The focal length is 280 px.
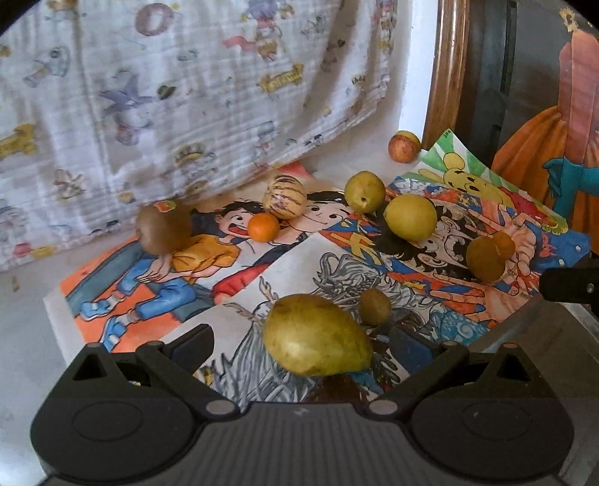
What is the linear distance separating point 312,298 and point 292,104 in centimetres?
26.5

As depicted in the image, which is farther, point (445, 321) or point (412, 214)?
point (412, 214)

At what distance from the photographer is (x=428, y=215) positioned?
29.1 cm

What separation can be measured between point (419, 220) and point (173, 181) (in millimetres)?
270

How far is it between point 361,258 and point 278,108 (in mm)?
206

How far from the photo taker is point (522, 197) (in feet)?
1.534

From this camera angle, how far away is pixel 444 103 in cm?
50.6

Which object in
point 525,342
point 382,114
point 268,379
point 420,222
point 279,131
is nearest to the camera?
point 268,379

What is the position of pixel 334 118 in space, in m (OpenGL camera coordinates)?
(0.050, 0.222, -0.395)

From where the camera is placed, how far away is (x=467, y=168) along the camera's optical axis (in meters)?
0.529

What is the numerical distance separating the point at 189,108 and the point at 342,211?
228 mm

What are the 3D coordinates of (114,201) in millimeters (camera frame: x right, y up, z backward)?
(-184, 57, -223)

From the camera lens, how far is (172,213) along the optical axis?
254 mm

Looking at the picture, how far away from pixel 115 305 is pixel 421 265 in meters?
0.307

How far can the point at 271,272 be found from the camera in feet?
0.834

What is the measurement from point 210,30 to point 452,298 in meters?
0.355

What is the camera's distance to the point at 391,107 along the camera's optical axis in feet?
1.813

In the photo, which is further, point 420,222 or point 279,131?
point 279,131

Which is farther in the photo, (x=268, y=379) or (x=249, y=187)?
(x=249, y=187)

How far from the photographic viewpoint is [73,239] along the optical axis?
0.695 feet

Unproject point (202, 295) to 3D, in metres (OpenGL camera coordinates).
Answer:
(-0.087, -0.032, -0.231)

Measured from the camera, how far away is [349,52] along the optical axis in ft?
1.143

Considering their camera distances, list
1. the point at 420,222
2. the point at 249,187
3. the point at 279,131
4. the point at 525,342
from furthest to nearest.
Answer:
1. the point at 249,187
2. the point at 279,131
3. the point at 420,222
4. the point at 525,342
